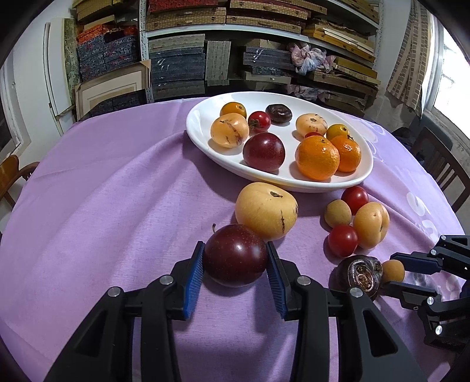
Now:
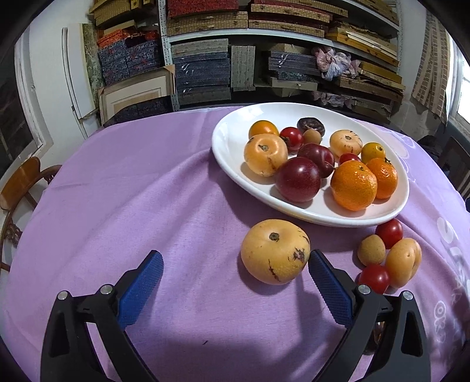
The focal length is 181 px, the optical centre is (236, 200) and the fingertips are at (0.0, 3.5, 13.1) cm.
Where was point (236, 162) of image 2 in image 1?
[206, 138]
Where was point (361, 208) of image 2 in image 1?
[324, 176]
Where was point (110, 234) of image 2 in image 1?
[93, 208]
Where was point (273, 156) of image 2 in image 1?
[236, 126]
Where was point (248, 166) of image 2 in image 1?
[215, 142]
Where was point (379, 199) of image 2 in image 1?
[344, 172]
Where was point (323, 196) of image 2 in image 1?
[289, 168]
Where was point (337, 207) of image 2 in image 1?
[301, 176]
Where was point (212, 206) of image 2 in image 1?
[186, 177]
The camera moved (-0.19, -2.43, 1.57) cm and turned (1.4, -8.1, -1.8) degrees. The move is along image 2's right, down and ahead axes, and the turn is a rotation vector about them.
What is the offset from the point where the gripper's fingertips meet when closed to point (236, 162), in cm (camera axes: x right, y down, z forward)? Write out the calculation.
Match in image 1: (206, 138)
Lens distortion: too large to triangulate
Depth by eye ≈ 19.3 cm
Right of the camera = (x − centre x) × depth ÷ focal length = (236 − 236) × 19.3 ÷ 181 = 0.0 cm
Down from the camera = (y − centre y) × depth ÷ focal length = (162 − 200) × 19.3 ÷ 181 = -4.1 cm
Offset = (right, down, depth) − fingertips = (0.0, -4.1, 19.3) − (0.0, 3.5, 13.1) = (0.0, -7.6, 6.2) cm
Between the fingers? no
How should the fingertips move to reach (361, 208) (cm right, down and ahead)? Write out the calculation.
Match in image 1: (324, 176)
Lens distortion: too large to triangulate
Depth by eye ≈ 13.9 cm
Right of the camera ≈ 11.6 cm
Down from the camera ≈ 0.7 cm
Offset = (right, down, depth) − fingertips = (11.6, 0.7, 13.9) − (0.0, 3.5, 13.1) = (11.6, -2.8, 0.8) cm
Between the fingers? no
